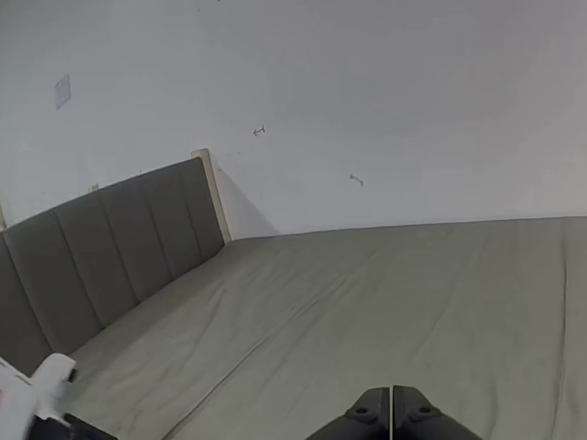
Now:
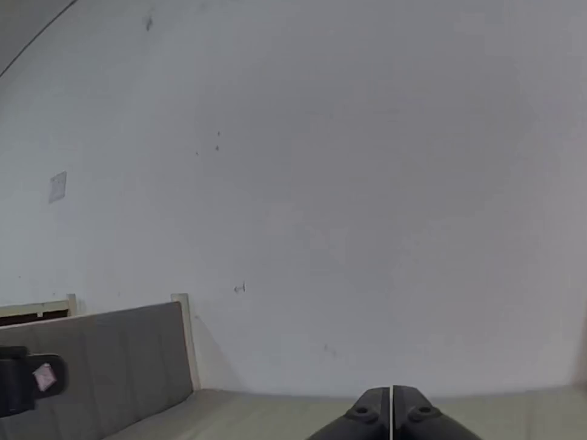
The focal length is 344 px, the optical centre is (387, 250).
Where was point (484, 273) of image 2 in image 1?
[513, 91]
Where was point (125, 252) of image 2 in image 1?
[140, 126]
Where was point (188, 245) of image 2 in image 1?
[201, 101]
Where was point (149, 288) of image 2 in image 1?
[168, 154]
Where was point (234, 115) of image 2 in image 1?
out of view
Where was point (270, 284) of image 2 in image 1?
[289, 121]
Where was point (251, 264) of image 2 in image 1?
[268, 104]
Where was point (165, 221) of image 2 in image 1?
[174, 84]
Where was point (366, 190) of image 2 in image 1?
[381, 11]
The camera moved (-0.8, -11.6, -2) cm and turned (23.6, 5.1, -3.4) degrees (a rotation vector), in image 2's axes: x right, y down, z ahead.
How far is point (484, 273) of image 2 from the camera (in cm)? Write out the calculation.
Same point in image 1: (513, 91)
Lens distortion: too large to triangulate
Estimated depth ≈ 106.7 cm
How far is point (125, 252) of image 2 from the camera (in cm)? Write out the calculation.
Same point in image 1: (140, 126)
Lens distortion: too large to triangulate
Estimated depth ≈ 128.8 cm
